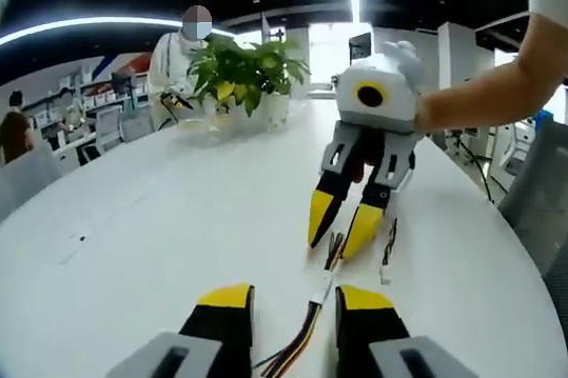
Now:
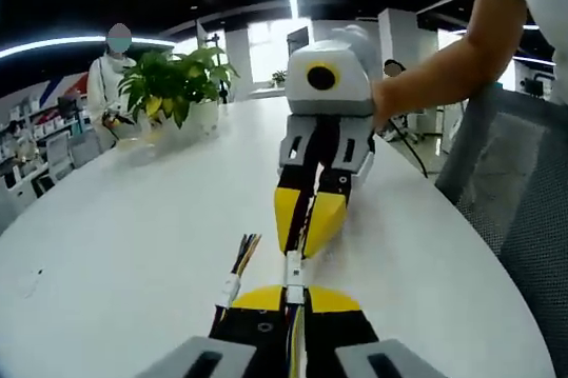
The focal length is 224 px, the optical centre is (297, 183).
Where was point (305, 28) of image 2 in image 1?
[367, 34]
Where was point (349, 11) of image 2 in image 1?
[410, 20]
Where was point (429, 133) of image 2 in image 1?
[480, 156]
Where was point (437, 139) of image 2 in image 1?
[486, 163]
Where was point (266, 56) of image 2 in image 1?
[326, 57]
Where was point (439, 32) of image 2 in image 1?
[496, 51]
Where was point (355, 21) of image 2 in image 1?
[414, 33]
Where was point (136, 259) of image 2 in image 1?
[205, 240]
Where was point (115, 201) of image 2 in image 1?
[176, 178]
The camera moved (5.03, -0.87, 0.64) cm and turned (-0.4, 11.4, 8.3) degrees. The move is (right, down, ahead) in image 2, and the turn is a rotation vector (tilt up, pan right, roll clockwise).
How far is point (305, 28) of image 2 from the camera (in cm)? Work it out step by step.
Match in image 1: (367, 34)
Lens distortion: too large to triangulate
Depth by eye ≈ 234.4 cm
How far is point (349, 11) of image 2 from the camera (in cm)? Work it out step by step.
Match in image 1: (410, 20)
Lens distortion: too large to triangulate
Depth by eye ≈ 404.4 cm
